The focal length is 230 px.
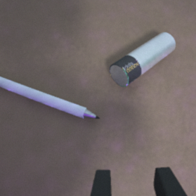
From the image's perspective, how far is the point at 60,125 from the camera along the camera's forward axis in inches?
6.35

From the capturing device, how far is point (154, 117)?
17.0cm

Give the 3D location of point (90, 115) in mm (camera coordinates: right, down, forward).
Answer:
(-5, 12, 161)

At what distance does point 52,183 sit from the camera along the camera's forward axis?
0.444ft

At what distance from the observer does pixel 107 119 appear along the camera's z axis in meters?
0.167

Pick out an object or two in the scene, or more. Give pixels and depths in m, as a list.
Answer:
- battery (142, 59): 0.179 m
- pen (39, 96): 0.166 m

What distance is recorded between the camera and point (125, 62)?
6.86 inches

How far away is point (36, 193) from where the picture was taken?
5.14 inches

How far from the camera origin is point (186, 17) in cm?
26.3

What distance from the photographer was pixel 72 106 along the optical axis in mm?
162
